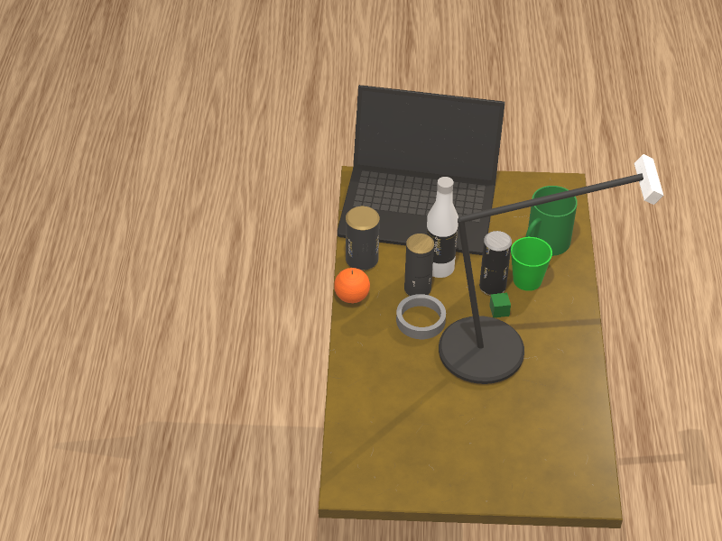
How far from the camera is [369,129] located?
293.6 centimetres

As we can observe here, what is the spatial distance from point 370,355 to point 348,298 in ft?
0.418

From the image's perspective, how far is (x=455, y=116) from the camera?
113.89 inches

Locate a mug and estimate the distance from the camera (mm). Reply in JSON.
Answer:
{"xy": [553, 219], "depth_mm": 2751}

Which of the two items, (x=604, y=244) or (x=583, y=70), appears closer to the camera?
(x=604, y=244)

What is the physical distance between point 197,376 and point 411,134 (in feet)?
2.844

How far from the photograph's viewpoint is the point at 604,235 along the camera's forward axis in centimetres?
372.8

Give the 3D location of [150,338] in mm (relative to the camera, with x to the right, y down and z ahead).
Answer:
(-521, 169, 3467)

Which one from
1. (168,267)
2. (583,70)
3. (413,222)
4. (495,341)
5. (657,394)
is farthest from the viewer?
(583,70)

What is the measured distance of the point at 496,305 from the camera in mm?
2688

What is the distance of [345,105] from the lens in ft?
13.418

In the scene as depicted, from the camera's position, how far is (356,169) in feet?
9.774

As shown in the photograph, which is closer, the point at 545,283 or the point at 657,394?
the point at 545,283

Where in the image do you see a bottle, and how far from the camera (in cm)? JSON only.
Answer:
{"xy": [443, 229], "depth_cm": 268.3}

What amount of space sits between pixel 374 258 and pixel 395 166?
27.7 centimetres

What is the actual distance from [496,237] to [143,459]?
3.466 ft

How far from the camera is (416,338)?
2.670 meters

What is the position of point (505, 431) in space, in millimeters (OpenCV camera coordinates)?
(261, 290, 2522)

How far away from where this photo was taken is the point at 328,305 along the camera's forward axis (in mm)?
3548
